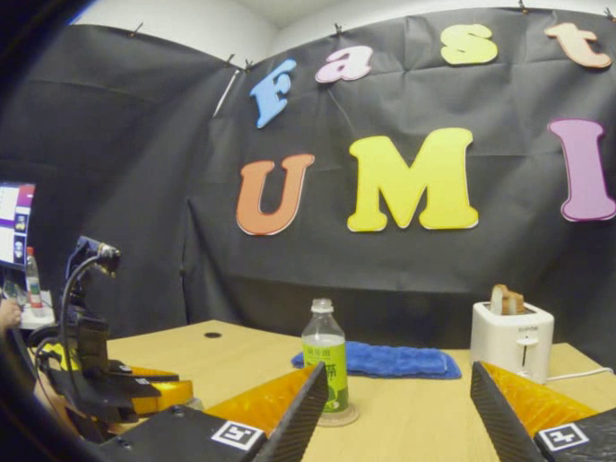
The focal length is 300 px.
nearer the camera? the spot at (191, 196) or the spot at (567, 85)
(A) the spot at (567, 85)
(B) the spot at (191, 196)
(A) the spot at (567, 85)
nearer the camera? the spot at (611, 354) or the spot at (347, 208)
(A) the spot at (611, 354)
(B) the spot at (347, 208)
(A) the spot at (611, 354)
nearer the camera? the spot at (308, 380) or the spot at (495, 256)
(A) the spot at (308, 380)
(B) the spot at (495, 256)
(A) the spot at (308, 380)
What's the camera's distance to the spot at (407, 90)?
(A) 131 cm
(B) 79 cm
(B) 79 cm
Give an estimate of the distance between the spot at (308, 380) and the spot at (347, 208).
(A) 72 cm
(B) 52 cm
(A) 72 cm
